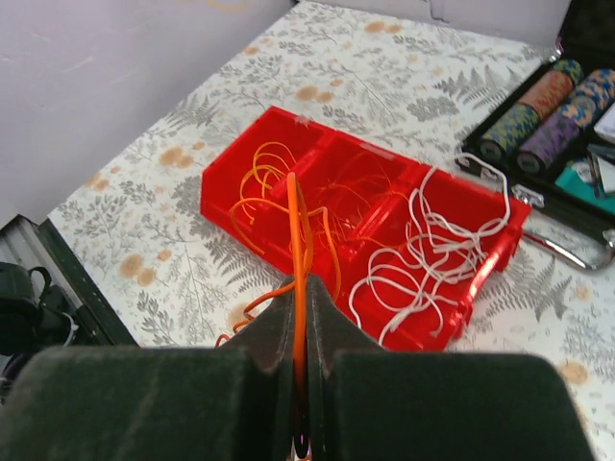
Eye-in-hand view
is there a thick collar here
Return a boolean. False
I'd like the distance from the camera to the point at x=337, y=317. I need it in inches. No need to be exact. The camera is 4 inches from the point at x=337, y=317.
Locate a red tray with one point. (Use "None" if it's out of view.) x=231, y=168
